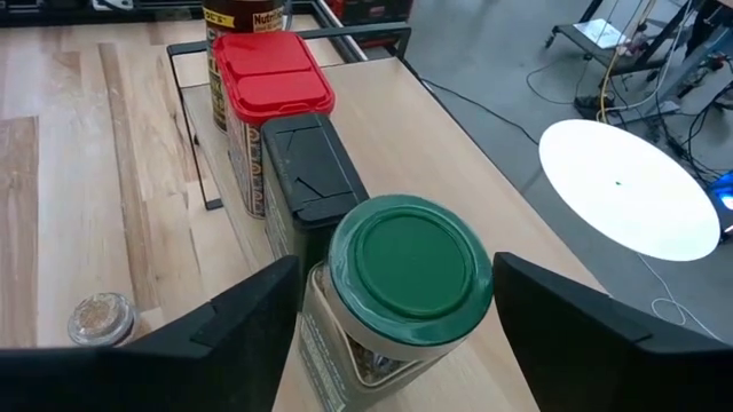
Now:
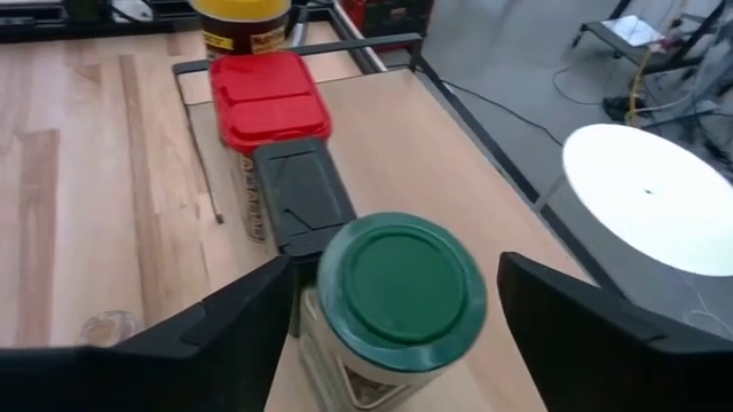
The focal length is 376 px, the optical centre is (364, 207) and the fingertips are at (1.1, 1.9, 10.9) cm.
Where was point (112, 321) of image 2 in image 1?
[106, 302]
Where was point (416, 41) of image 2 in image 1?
[404, 31]
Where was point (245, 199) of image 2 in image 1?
[249, 173]
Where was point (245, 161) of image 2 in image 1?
[252, 133]
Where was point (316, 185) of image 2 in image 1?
[324, 157]
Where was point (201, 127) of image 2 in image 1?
[195, 110]
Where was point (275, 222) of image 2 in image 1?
[287, 190]
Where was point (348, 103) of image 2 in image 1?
[340, 89]
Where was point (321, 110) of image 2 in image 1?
[323, 85]
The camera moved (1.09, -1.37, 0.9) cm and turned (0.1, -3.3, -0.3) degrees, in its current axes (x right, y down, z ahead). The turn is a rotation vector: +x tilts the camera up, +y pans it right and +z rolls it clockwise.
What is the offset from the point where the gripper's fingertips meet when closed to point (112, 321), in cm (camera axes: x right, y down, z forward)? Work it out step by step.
Match in image 1: (106, 302)
Lens distortion: small
Corrected for the turn = (106, 302) rotated by (-0.1, 3.3, 0.3) degrees = (136, 298)
Parallax in x = 136 − 112 = 24 px
Pixels from centre = 136 − 364 = -228 px
Depth = (focal length × move right − pixels from centre × move ahead) ÷ parallax = (376 × 1.09 − (-228) × 0.9) ÷ 24 = (409.84 − (-205.2)) ÷ 24 = 615.04 ÷ 24 = 25.6 cm
Right of the camera ≈ -17.4 cm
Down from the camera ≈ 7.8 cm
From the fingertips = (right, down, depth) − fingertips = (-17.4, 7.8, 25.6) − (1.1, 1.9, 10.9) = (-18.5, 5.9, 14.7) cm
Between the fingers? no
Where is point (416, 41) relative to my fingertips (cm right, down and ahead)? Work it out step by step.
Match in image 1: (404, 31)
Lens distortion: small
Corrected for the turn = (404, 31) rotated by (-0.1, 3.3, 0.3) degrees = (427, 31)
Parallax in x = 427 − 416 = 11 px
Pixels from centre = 427 − 364 = 63 px
Depth = (focal length × move right − pixels from centre × move ahead) ÷ parallax = (376 × 1.09 − 63 × 0.9) ÷ 11 = (409.84 − 56.7) ÷ 11 = 353.14 ÷ 11 = 32.1 cm
Right of the camera = (x − centre x) × depth ÷ focal length = (416 − 364) × 32.1 ÷ 376 = 4.4 cm
Down from the camera = (y − centre y) × depth ÷ focal length = (41 − 207) × 32.1 ÷ 376 = -14.2 cm
From the fingertips = (right, down, depth) − fingertips = (4.4, -14.2, 32.1) − (1.1, 1.9, 10.9) = (3.3, -16.1, 21.2) cm
Between the fingers? no
